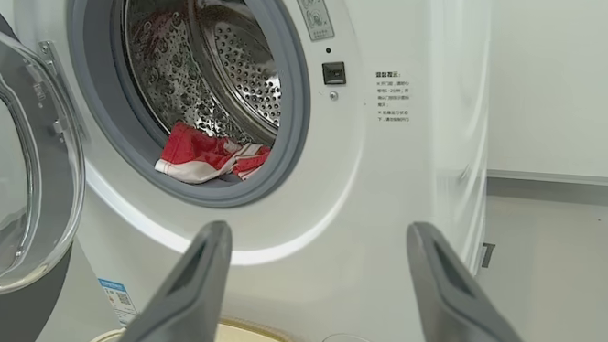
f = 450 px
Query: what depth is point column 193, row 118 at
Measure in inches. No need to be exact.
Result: 29 in
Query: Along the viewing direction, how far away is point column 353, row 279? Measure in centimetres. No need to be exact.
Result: 54 cm
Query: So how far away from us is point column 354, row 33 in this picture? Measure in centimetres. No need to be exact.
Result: 42 cm
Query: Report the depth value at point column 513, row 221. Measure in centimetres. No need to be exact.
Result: 107 cm
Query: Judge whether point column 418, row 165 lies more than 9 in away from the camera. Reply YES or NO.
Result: YES
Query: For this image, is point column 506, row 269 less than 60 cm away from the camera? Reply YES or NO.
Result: NO
